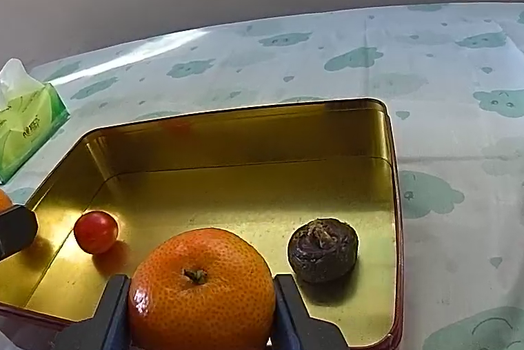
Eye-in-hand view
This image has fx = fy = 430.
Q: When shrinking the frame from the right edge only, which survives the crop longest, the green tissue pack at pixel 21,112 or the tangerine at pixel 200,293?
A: The green tissue pack.
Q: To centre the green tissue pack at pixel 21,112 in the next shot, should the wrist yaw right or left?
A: Left.
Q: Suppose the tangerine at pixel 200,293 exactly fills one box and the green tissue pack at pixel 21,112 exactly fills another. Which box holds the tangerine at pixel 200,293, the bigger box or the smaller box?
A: The smaller box.
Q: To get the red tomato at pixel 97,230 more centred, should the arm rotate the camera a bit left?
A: Yes.
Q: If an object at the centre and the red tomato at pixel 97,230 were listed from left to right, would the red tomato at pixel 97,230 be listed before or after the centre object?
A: Before.
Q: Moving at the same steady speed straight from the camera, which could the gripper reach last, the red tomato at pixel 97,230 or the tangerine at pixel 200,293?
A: The red tomato.
